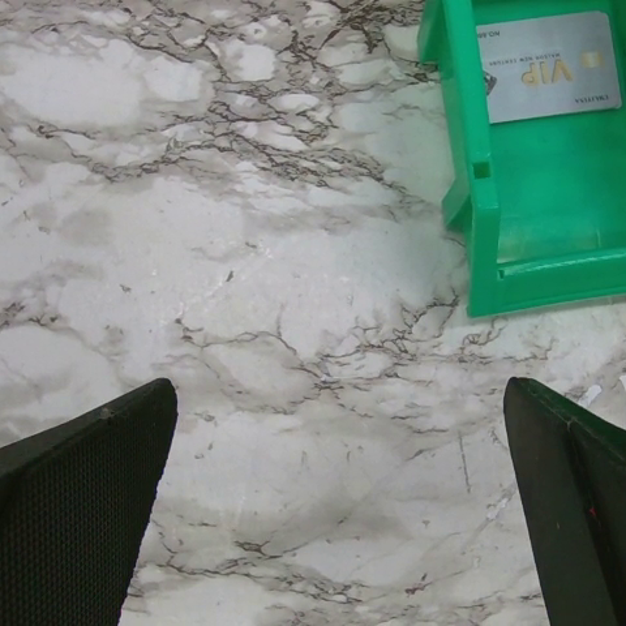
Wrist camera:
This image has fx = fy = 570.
<question>Judging by the camera image, is 'the gripper is not to the left of the gold VIP card near (548, 55)' false or true?</question>
<answer>false</answer>
<question>If the camera pans steadily, which direction, right or left, makes the gold VIP card near (548, 55) drop out of view soonest?</question>
<answer>left</answer>
